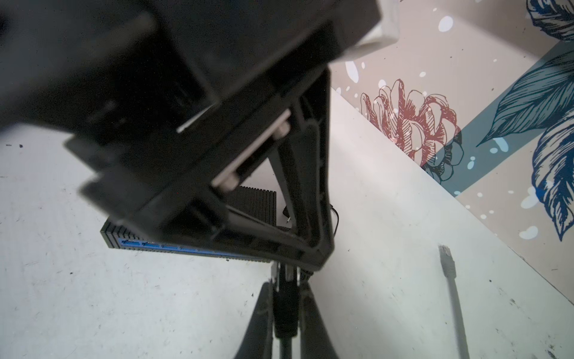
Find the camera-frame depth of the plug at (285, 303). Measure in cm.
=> 8.6
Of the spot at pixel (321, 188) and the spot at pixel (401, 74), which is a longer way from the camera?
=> spot at pixel (401, 74)
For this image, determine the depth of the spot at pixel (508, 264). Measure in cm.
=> 32.9
